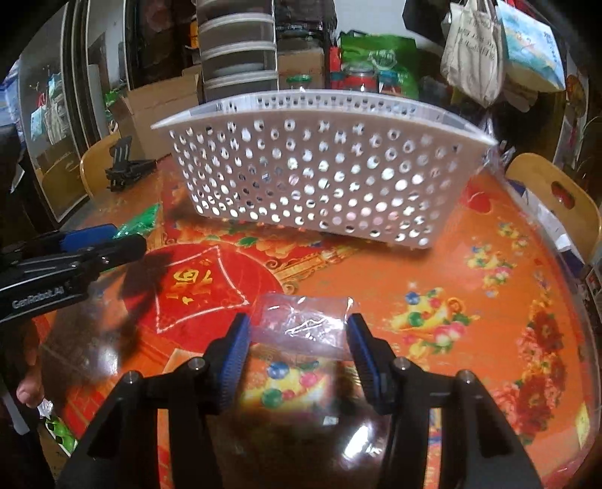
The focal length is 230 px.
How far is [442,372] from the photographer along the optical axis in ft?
0.409

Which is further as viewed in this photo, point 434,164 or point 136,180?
point 136,180

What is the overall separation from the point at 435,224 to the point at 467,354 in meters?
0.110

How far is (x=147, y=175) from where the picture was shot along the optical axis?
400 mm

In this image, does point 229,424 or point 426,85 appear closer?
point 229,424

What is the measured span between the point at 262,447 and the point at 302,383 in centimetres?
5.0

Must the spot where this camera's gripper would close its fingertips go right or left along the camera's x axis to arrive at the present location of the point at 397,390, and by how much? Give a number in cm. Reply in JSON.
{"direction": "right", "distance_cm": 3.2}

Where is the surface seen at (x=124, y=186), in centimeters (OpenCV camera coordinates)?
(-35.9, -14.9, 36.1)

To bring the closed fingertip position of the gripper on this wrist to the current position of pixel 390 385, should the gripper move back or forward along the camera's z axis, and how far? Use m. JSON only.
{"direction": "back", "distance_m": 0.065}

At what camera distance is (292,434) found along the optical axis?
10.8 centimetres

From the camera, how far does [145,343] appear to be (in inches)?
5.86

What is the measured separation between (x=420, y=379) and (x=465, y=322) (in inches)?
5.14

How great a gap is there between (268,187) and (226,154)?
1.85 inches

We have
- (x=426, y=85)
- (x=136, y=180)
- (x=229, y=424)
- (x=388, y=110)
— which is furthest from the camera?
(x=426, y=85)

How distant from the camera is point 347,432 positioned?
10.6 cm

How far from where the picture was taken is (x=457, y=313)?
156 millimetres

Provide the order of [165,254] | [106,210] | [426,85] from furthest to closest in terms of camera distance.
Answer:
1. [426,85]
2. [106,210]
3. [165,254]

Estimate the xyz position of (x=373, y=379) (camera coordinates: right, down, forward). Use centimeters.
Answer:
(2.6, 4.1, 6.8)

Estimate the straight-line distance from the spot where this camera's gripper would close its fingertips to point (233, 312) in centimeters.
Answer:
6.7

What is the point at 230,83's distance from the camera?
493 millimetres

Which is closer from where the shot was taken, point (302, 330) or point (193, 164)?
point (302, 330)

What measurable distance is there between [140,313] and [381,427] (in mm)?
209

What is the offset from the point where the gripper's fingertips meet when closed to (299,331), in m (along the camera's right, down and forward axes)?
(0.000, 0.002, -0.013)

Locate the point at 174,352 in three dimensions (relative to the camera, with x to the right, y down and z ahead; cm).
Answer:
(-9.3, 7.1, 14.5)

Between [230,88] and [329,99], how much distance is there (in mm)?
424

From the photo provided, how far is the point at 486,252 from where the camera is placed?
0.666ft

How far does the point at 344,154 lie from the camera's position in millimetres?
146
